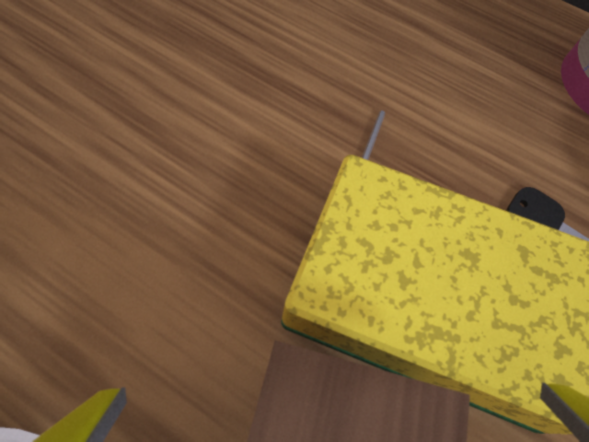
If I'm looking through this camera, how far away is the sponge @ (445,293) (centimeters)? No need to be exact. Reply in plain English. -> In this image, the depth of the sponge @ (445,293) is roughly 16 cm.
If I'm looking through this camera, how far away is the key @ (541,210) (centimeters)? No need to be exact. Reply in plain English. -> In this image, the depth of the key @ (541,210) is roughly 21 cm.
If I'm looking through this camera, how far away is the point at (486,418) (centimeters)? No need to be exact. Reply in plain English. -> In this image, the depth of the point at (486,418) is roughly 17 cm.
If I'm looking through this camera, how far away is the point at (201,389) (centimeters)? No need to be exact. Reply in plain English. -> In this image, the depth of the point at (201,389) is roughly 17 cm.
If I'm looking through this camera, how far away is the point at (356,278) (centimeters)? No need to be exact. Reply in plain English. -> In this image, the depth of the point at (356,278) is roughly 16 cm.
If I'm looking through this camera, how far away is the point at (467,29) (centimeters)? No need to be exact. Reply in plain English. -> In this image, the depth of the point at (467,29) is roughly 26 cm.
